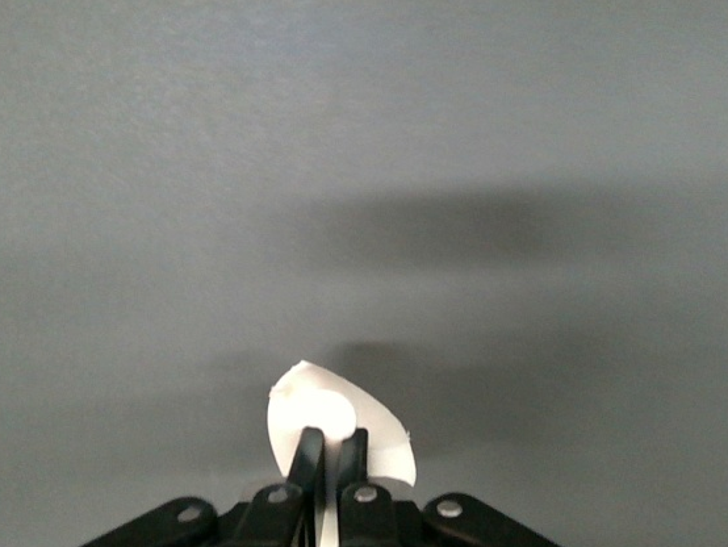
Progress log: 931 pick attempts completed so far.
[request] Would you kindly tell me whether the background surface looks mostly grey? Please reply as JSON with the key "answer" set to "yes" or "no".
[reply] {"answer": "yes"}
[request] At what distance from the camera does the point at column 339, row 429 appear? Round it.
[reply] Roughly 16 centimetres
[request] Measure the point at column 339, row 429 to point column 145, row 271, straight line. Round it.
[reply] Roughly 11 centimetres
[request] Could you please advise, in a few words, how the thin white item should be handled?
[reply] Gently, without squeezing hard
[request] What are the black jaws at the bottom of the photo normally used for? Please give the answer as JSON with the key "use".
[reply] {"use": "gripping and holding objects"}
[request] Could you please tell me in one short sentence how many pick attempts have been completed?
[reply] So far, 931 pick attempts have been completed.
